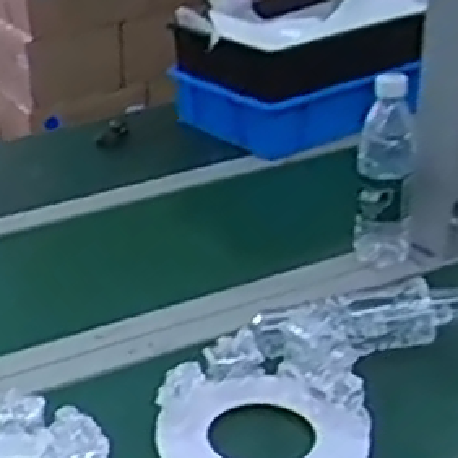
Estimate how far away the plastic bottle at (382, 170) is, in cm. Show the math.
Opposite edges: (388, 72), (380, 267)
Physical size: about 22.7 cm
Apparent size = sqrt((388 - 380)^2 + (267 - 72)^2) = 195 px
Focal length: about 970 px
Distance from the camera = focal length * physical size / apparent size = 970 * 22.7 / 195 = 112.9 cm
